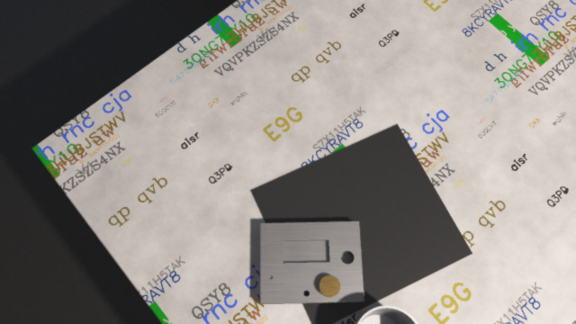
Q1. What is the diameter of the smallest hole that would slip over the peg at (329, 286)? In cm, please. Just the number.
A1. 3.0

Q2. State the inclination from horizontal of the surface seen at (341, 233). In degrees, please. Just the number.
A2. 0

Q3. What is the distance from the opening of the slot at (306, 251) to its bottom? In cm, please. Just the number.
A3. 0.8

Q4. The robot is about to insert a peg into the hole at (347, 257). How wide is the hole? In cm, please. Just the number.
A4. 2.0

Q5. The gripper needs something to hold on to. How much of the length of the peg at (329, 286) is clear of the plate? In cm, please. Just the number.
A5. 1.2

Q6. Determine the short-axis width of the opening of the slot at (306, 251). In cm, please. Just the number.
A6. 3.3

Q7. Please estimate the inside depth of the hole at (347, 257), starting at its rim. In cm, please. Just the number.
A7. 2.4

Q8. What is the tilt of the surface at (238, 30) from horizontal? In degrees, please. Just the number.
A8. 0

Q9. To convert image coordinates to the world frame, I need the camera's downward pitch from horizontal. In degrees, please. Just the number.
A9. 72

